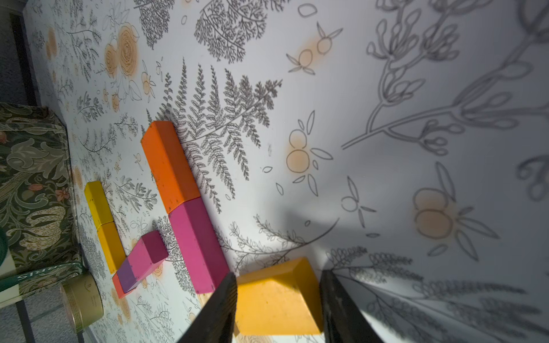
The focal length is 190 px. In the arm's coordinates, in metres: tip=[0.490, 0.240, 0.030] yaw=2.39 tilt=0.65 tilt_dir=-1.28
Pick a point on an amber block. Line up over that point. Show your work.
Amber block: at (276, 303)
Going straight down, the gripper lands at: (278, 282)
Error right in the picture ~ 0.000 m
Error up in the picture ~ -0.011 m
Picture right, in the arm's axes = (cos(yaw), sin(yaw)) = (cos(2.39), sin(2.39)) = (-0.731, 0.683)
Picture up, in the arm's axes = (-sin(yaw), cos(yaw)) = (-0.683, -0.731)
Move = error right * picture right + error up * picture up = 0.000 * (-0.731, 0.683) + (-0.011) * (-0.683, -0.731) = (0.008, 0.008) m
New position = tip + move = (0.490, 0.240) + (0.008, 0.008) = (0.498, 0.248) m
Distance to move = sqrt(0.008**2 + 0.008**2) = 0.011 m
Lined up already (within 0.02 m)? 0.011 < 0.02, so yes
